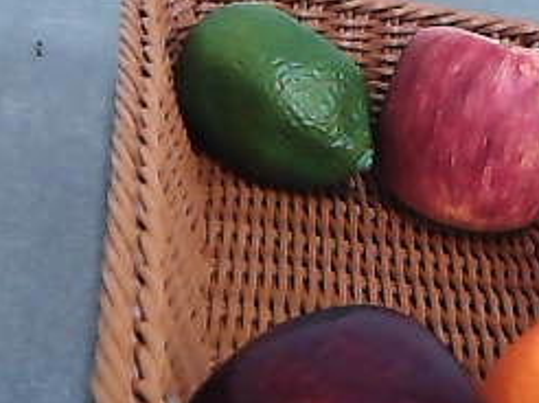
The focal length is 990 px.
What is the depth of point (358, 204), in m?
0.379
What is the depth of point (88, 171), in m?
0.383
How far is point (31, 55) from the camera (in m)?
0.453
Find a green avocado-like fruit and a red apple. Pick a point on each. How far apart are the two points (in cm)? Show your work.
Green avocado-like fruit: pixel (270, 97), depth ≈ 34.8 cm
Red apple: pixel (480, 136), depth ≈ 33.5 cm
Difference in the image plane ≈ 7.1 cm
Depth difference = 34.8 - 33.5 = 1.3 cm
Distance = sqrt(difference in the image plane^2 + depth difference^2) = sqrt(7.1^2 + 1.3^2) = 7.2 cm
